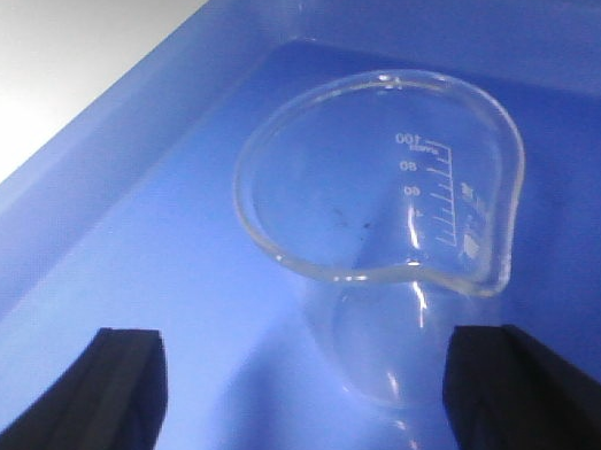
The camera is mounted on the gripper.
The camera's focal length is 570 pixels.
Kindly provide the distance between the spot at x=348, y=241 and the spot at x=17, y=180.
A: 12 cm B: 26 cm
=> A
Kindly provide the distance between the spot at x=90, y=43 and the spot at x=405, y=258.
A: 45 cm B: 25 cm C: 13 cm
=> B
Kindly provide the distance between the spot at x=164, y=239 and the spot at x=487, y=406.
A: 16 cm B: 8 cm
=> A
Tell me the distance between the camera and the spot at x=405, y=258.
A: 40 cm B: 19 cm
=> B
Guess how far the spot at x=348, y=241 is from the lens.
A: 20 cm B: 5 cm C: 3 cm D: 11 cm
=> A
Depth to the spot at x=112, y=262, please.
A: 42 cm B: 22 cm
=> B
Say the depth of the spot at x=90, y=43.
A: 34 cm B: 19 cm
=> A
